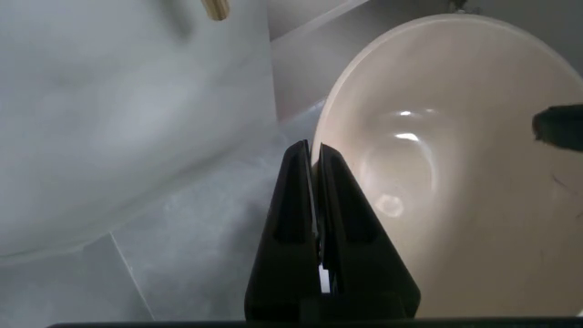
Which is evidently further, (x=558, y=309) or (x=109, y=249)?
(x=109, y=249)

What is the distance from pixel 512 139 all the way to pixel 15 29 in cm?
22.3

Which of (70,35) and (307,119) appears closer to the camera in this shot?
(70,35)

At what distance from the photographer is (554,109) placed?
0.460 ft

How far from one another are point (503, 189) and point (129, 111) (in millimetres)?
232

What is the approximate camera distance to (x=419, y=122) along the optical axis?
6.56 inches

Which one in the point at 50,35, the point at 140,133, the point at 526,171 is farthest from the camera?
the point at 140,133

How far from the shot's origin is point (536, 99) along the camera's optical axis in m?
0.143

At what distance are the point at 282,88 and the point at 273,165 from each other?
0.213 meters

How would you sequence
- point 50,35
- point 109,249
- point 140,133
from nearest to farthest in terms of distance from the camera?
point 50,35 < point 140,133 < point 109,249

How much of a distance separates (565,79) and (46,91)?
23.7 centimetres

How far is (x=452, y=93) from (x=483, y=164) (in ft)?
0.149

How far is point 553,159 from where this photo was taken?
5.80 inches

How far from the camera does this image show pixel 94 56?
13.4cm

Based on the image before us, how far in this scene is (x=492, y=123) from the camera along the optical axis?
0.159 meters

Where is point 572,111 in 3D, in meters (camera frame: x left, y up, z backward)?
(-0.128, 0.026, -0.134)

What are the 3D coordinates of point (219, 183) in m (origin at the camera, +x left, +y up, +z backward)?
(0.163, -0.036, -0.681)

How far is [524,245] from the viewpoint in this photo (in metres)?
0.146

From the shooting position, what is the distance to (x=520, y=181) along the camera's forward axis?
0.512ft

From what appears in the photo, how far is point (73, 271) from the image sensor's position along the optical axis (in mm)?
519

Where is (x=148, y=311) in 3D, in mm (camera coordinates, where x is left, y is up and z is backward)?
(314, -314, -645)

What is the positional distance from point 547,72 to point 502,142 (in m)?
0.040

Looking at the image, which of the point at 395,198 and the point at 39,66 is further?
the point at 395,198
